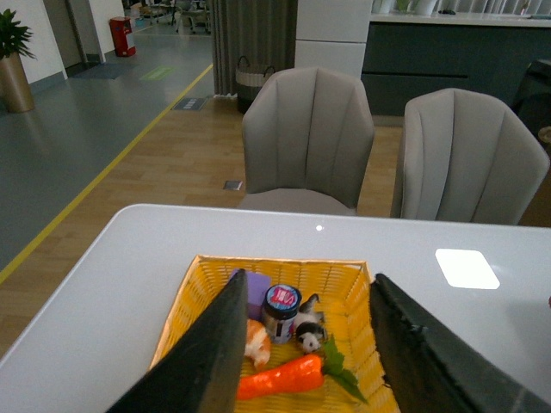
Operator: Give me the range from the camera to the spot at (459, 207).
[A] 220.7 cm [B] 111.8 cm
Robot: B
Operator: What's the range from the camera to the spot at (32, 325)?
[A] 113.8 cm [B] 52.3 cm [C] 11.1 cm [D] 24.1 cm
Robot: B
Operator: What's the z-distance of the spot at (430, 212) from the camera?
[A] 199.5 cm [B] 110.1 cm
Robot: B
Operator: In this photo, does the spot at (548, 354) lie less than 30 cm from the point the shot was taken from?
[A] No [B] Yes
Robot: A
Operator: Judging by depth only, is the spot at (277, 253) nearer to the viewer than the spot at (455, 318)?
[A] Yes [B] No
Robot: B
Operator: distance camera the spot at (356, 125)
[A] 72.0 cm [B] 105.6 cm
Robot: B
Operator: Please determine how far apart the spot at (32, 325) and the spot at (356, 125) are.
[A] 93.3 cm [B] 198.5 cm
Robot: A
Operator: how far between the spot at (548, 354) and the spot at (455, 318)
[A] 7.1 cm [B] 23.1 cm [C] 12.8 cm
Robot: C
